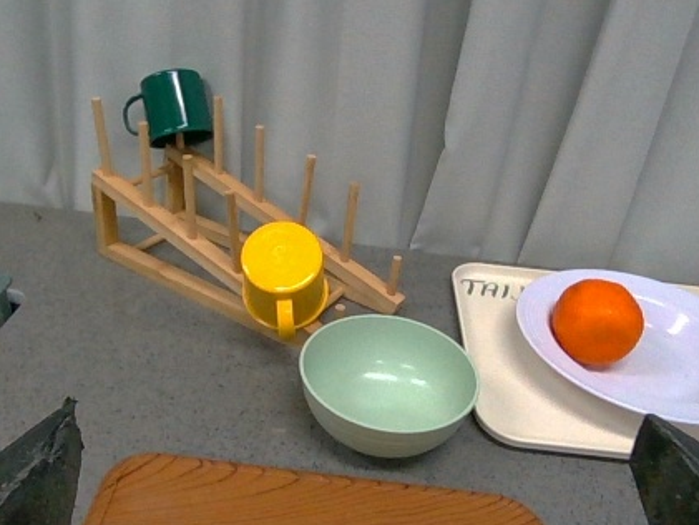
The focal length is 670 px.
If a scanner moves across this frame left to right, which of the dark green mug or the orange at <595, 319> gets scanned earlier? Answer: The dark green mug.
If the arm picks up objects in order from the left of the image to the right, which does it grab first, the dark green mug or the orange at <595, 319>? Answer: The dark green mug.
To drag a selection box from the center of the orange at <595, 319> to the center of the dark green mug in top-origin pixel coordinates, would the y displacement be positive or negative? Answer: Negative.
